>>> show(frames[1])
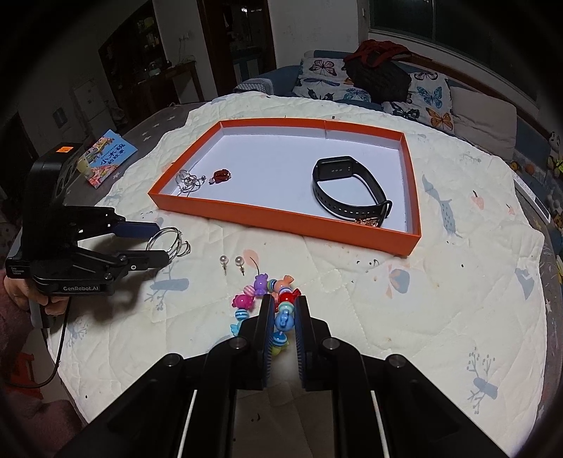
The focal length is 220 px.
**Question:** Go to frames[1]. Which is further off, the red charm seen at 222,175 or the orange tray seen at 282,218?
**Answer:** The red charm

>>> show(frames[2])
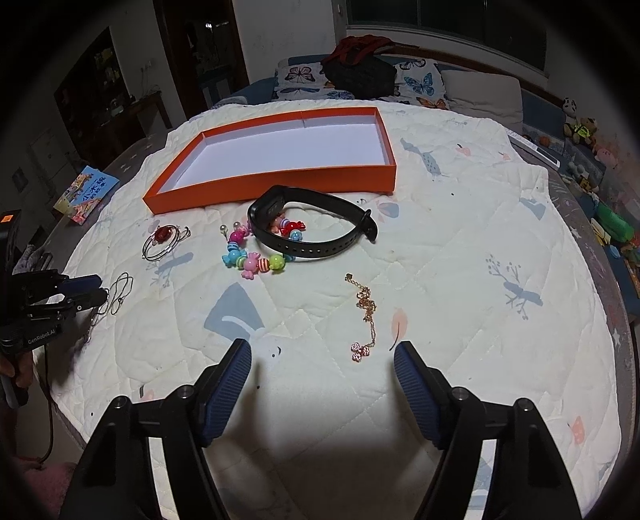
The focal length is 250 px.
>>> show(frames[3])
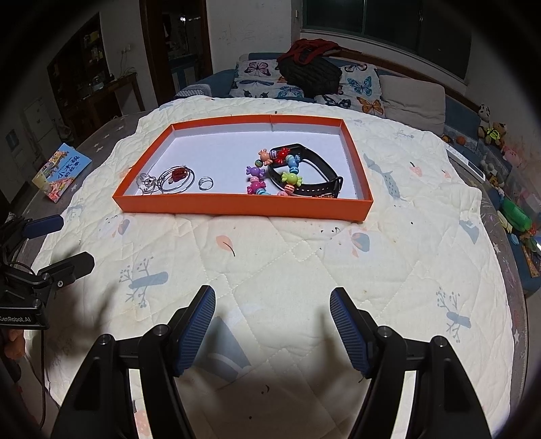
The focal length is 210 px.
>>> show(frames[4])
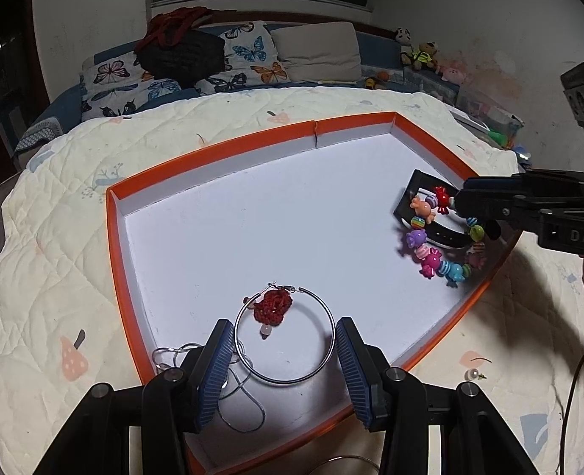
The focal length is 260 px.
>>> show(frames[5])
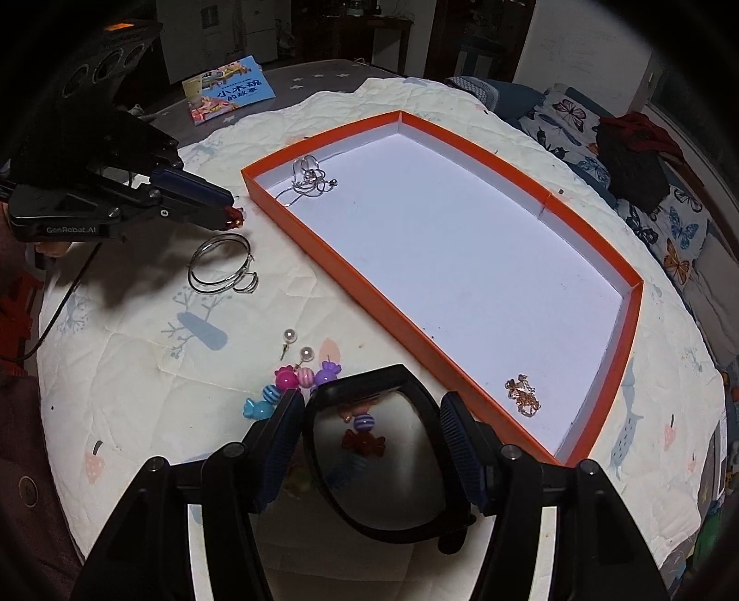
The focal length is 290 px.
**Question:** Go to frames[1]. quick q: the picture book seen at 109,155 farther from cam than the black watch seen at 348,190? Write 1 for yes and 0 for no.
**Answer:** 1

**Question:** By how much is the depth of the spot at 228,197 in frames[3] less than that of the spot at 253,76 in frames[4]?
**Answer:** 103.4 cm

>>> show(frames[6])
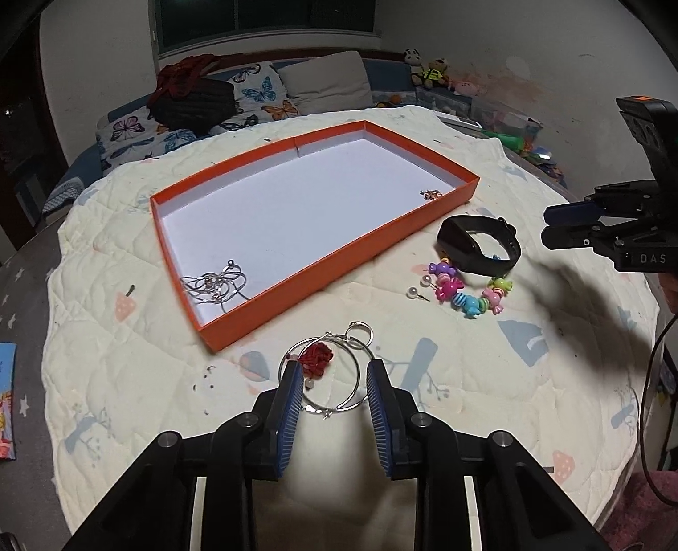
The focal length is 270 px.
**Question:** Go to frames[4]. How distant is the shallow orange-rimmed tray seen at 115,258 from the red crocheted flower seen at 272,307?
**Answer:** 9.3 cm

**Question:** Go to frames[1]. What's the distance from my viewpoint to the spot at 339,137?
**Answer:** 28.2 cm

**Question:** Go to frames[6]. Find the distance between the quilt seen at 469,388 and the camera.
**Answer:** 14.4 cm

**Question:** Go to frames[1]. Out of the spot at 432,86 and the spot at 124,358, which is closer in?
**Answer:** The spot at 124,358

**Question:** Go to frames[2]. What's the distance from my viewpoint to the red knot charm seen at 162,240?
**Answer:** 22.7 cm

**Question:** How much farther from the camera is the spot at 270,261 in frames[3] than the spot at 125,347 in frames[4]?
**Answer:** 6.2 cm

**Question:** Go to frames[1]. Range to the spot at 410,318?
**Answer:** 14.0 cm

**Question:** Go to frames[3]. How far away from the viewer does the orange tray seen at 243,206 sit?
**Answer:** 19.6 cm

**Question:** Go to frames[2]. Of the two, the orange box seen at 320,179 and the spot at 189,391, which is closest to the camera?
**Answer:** The spot at 189,391

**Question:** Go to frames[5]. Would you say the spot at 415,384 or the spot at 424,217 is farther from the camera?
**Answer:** The spot at 424,217

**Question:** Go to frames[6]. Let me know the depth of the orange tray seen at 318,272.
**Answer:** 17.7 cm

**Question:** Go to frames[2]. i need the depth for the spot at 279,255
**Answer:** 18.9 cm

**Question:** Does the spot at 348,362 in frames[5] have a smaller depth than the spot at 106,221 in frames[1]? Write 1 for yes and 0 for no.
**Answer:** 1

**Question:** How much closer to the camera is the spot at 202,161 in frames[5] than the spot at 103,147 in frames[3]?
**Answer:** 14.0 cm

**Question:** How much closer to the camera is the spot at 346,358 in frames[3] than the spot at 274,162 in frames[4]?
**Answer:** 9.3 cm

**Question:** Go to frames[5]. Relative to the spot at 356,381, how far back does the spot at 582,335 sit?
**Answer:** 4.3 cm

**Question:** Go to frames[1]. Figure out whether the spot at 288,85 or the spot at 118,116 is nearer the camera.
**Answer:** The spot at 288,85

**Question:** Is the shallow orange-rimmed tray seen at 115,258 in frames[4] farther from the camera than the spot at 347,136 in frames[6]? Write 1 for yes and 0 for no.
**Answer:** 0

